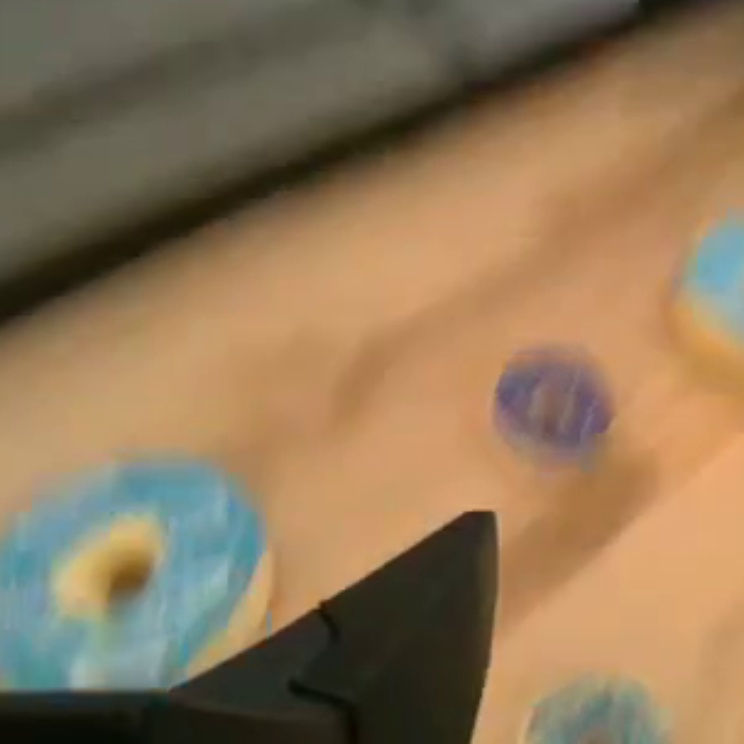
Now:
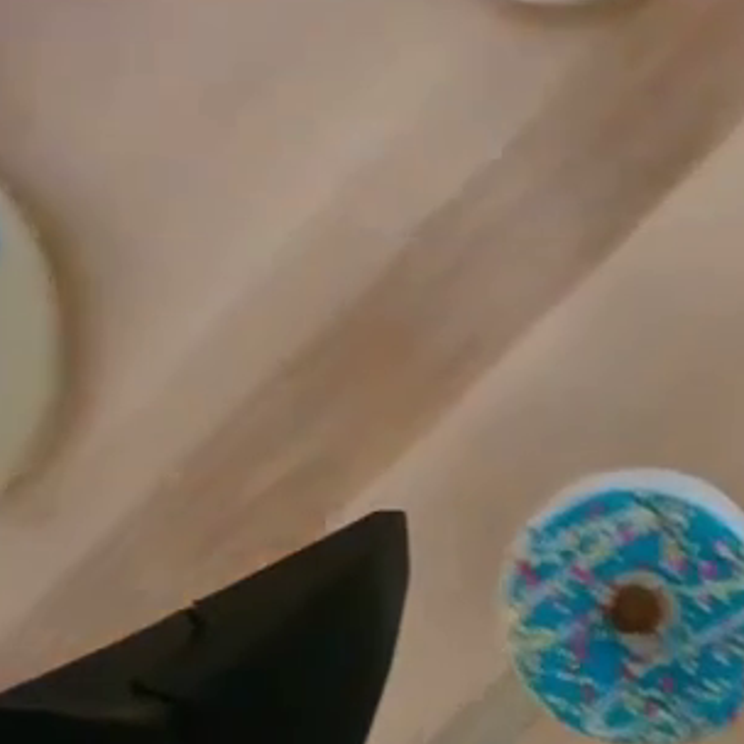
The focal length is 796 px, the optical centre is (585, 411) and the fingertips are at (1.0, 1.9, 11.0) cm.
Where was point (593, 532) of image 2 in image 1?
[574, 701]
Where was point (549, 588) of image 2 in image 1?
[548, 735]
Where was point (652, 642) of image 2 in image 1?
out of view
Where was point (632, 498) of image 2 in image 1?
[597, 683]
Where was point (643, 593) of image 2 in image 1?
out of view
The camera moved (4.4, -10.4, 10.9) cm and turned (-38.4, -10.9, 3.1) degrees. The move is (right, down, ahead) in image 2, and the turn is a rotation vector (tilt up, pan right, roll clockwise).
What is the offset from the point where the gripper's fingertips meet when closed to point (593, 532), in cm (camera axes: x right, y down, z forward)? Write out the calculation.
Match in image 1: (574, 701)
Lens distortion: small
Corrected for the turn = (574, 701) rotated by (38.4, 10.9, -3.1) degrees = (733, 141)
Shift in y = 141 - 532 = -391 px
Pixels from centre = 141 - 411 = -270 px
Depth = (focal length · move down - pixels from centre · move ahead) / shift = (796 · (-10.4) - (-270) · 10.9) / (-391) = (-8278.4 - (-2943)) / (-391) = -5335.4 / (-391) = 13.6 cm
Right of the camera = (x - centre x) · depth / focal length = (593 - 585) · 13.6 / 796 = 0.1 cm
Down from the camera = (y - centre y) · depth / focal length = (532 - 411) · 13.6 / 796 = 2.1 cm
From the fingertips = (right, down, depth) - fingertips = (0.1, 2.1, 13.6) - (1.0, 1.9, 11.0) = (-0.9, 0.2, 2.6) cm
Would closing now pinch that exact spot? no
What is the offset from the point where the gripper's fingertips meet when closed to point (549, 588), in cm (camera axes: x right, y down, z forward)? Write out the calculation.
Match in image 1: (548, 735)
Lens distortion: small
Corrected for the turn = (548, 735) rotated by (38.4, 10.9, -3.1) degrees = (707, 175)
Shift in y = 175 - 588 = -413 px
Pixels from centre = 175 - 411 = -236 px
Depth = (focal length · move down - pixels from centre · move ahead) / shift = (796 · (-10.4) - (-236) · 10.9) / (-413) = (-8278.4 - (-2572.4)) / (-413) = -5706 / (-413) = 13.8 cm
Right of the camera = (x - centre x) · depth / focal length = (549 - 585) · 13.8 / 796 = -0.6 cm
Down from the camera = (y - centre y) · depth / focal length = (588 - 411) · 13.8 / 796 = 3.1 cm
From the fingertips = (right, down, depth) - fingertips = (-0.6, 3.1, 13.8) - (1.0, 1.9, 11.0) = (-1.6, 1.2, 2.8) cm
Would closing now pinch that exact spot? no
